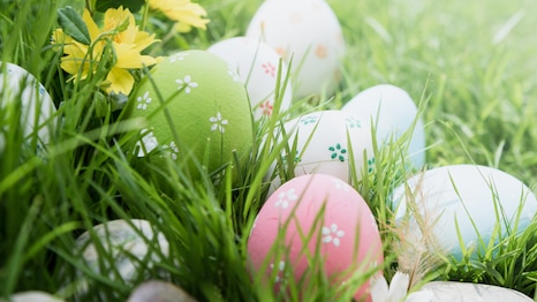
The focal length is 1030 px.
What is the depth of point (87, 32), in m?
0.40
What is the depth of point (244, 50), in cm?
48.3
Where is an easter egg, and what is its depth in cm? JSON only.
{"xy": [464, 206], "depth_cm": 40.9}
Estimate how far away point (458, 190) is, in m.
0.42
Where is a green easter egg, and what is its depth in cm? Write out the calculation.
Position in the image: (193, 112)
Edge pixels: (143, 77), (248, 152)
Span in the image = sqrt((248 - 143)^2 + (152 - 77)^2) = 129 px
True span ≈ 5.1 cm
Depth = focal length * true span / span in the image = 1030 * 5.1 / 129 = 40.7 cm
